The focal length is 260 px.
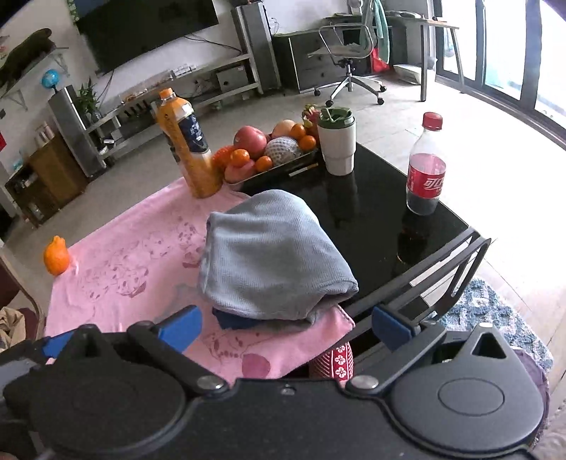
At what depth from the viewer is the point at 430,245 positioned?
16.84 inches

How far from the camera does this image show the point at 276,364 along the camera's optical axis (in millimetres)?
345

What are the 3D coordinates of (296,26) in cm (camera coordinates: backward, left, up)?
(-190.2, -7.0, 212.1)

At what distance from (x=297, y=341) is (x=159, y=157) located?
2.02m

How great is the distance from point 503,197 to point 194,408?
1385mm

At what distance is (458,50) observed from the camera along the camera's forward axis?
1.47m

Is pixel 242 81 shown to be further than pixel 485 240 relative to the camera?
Yes

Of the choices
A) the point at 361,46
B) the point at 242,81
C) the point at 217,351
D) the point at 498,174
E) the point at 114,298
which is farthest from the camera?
the point at 242,81

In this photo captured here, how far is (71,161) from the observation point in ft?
5.62

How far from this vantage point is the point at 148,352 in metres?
0.07

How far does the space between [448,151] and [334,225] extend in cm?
117.0

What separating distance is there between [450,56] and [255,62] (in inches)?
76.28

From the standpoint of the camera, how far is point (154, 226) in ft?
2.01

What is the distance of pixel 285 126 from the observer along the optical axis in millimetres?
630

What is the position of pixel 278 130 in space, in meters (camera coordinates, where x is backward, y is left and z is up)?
(-0.637, 0.026, 0.296)

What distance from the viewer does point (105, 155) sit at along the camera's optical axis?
1893 mm

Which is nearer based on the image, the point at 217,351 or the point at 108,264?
the point at 217,351

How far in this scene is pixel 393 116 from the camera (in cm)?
155.8

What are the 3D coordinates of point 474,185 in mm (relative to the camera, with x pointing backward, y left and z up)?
(-1007, -885, 280)

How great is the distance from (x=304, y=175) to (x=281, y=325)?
0.38 metres

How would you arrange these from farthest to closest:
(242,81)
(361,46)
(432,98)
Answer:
(242,81) > (432,98) > (361,46)

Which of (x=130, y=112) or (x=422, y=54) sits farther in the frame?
(x=130, y=112)

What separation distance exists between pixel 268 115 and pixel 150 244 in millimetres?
1681
